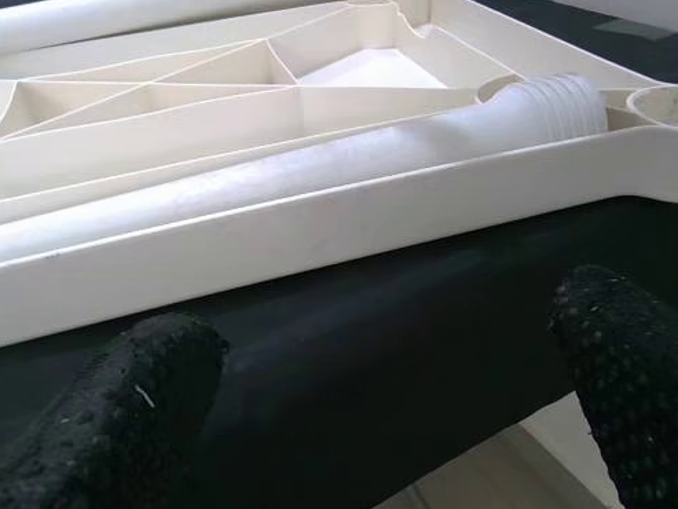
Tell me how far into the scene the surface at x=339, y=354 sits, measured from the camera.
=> 0.207m.
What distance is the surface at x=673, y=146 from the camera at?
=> 0.222m.
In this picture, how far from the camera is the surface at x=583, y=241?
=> 0.233m.
